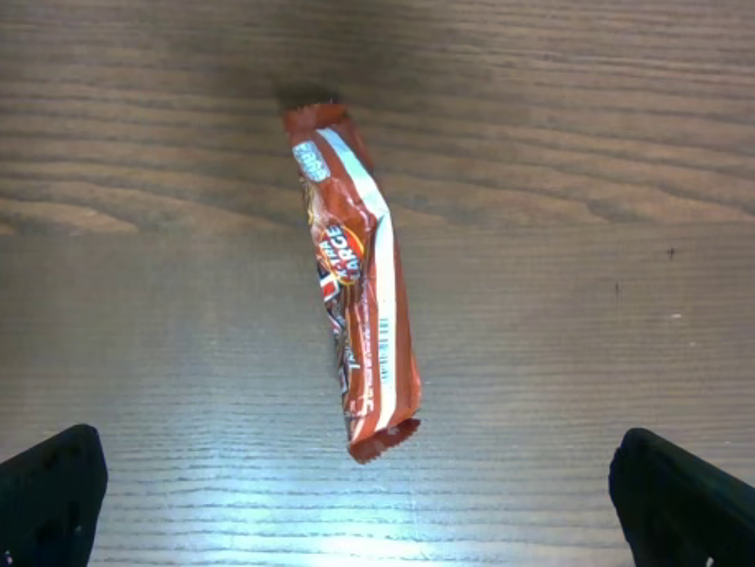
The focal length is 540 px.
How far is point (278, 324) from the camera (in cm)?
27.9
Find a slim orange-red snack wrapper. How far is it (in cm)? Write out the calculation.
Pixel: (347, 214)
Edge pixels: (324, 103), (392, 444)
Size in the image = sqrt((392 - 324)^2 + (444 - 103)^2) = 348 px
True size: about 16.7 cm
Distance = focal length * true size / size in the image = 540 * 16.7 / 348 = 25.9 cm
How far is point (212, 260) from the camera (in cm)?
27.7
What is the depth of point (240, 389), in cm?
27.6
